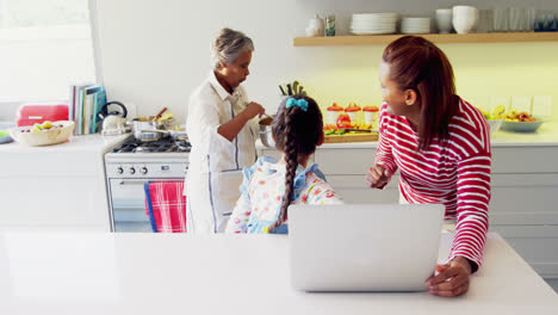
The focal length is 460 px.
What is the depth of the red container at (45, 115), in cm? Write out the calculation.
Edges: (16, 116), (69, 115)
True span ≈ 35.5 cm
Span in the image = √((69 − 16)² + (116 − 115)²) = 53 px
Depth = focal length × true span / span in the image = 460 × 35.5 / 53 = 308.1 cm
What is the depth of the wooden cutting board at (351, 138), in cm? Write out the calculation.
Edges: (324, 139), (378, 137)
True span ≈ 31.2 cm
Span in the image = √((378 − 324)² + (139 − 137)²) = 54 px
Depth = focal length × true span / span in the image = 460 × 31.2 / 54 = 265.8 cm
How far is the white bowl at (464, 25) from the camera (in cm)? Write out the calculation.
Edges: (452, 23), (475, 23)
True span ≈ 13.7 cm
Span in the image = 475 − 452 = 23 px
Depth = focal length × true span / span in the image = 460 × 13.7 / 23 = 274.0 cm
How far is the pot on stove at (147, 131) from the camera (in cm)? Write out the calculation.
Edges: (132, 131), (166, 131)
True span ≈ 21.3 cm
Span in the image = 166 − 132 = 34 px
Depth = focal length × true span / span in the image = 460 × 21.3 / 34 = 288.2 cm
